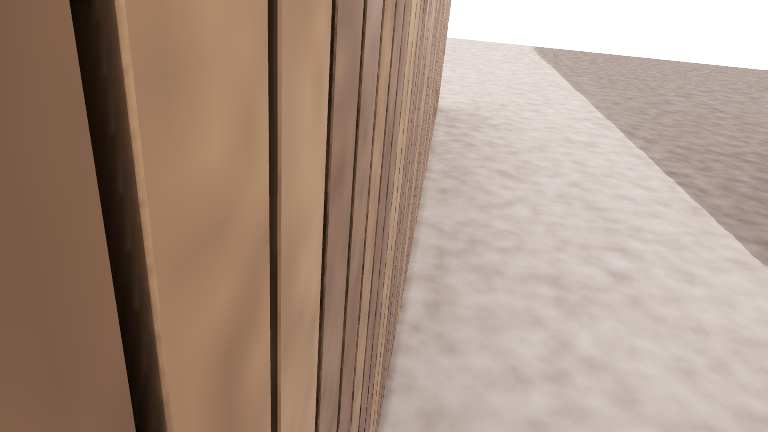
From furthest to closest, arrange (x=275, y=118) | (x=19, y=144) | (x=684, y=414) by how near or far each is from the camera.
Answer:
(x=684, y=414)
(x=275, y=118)
(x=19, y=144)

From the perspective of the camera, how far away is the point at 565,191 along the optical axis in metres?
5.095

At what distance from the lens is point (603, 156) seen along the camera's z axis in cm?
631.9

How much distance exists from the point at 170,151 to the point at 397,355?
259.7cm

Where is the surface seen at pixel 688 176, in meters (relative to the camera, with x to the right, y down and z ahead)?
(3.427, -0.445, 5.878)

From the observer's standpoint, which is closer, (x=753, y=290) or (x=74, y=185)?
(x=74, y=185)

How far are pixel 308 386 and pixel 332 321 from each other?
108mm

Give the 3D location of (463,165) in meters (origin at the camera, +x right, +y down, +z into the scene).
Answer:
(0.845, -0.537, 5.554)

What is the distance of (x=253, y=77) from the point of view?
26.4cm

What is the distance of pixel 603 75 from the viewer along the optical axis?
12.759m

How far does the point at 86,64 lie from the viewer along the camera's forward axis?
0.162 meters

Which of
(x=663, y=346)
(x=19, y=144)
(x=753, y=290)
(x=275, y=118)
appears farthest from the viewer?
(x=753, y=290)

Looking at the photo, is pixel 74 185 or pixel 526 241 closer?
pixel 74 185

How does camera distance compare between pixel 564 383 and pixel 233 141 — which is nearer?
pixel 233 141

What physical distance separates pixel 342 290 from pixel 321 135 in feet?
0.934

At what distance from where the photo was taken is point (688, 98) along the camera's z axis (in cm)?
1072.9

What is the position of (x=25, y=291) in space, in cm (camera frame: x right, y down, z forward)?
(-9.0, 1.9, 13.1)

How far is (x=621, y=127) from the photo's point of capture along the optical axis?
781.3 centimetres

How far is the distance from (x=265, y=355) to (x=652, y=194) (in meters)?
5.616

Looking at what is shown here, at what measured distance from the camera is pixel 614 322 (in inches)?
122.66

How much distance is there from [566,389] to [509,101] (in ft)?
23.029

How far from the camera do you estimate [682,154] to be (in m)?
6.712

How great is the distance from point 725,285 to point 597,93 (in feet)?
24.708
